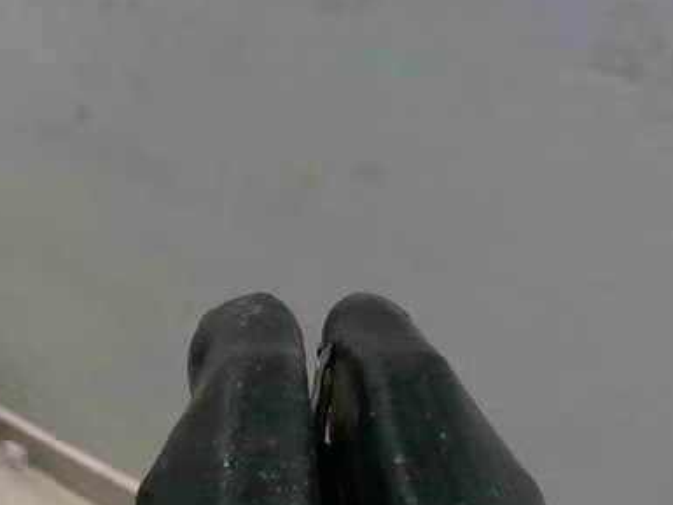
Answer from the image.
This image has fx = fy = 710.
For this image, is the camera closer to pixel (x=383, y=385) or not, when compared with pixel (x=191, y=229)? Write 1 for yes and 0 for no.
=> 1
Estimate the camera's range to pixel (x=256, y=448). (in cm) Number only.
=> 6.2
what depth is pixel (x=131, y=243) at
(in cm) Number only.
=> 88.6
